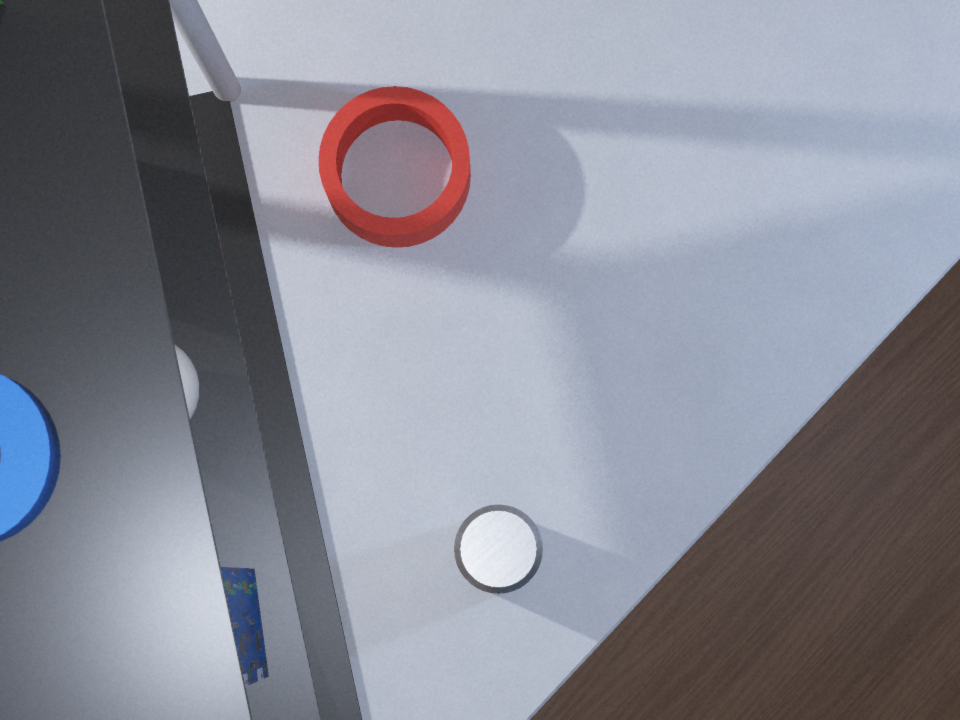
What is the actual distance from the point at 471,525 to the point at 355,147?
11.91 inches

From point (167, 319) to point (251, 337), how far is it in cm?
53.3

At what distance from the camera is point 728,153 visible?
132.0 cm

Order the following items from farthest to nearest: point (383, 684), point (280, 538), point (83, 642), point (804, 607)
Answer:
point (804, 607), point (383, 684), point (280, 538), point (83, 642)

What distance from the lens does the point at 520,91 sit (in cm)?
132.5

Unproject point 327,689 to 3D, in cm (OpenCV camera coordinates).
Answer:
(-10.0, 21.6, 127.6)

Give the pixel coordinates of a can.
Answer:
(498,549)

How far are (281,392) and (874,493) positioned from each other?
80.6 centimetres

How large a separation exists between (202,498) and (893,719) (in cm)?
126.3

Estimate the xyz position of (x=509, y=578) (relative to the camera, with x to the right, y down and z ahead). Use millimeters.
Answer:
(17, 129, 1155)

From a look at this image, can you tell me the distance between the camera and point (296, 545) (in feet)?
4.221

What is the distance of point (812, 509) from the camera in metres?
1.904

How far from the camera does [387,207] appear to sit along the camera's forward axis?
4.321 feet

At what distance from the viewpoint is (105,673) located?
0.755 m

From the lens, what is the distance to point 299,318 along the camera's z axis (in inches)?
51.53

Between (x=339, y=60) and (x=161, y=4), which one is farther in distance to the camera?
(x=339, y=60)

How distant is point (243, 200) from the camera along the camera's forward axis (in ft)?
4.307

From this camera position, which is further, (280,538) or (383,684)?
(383,684)
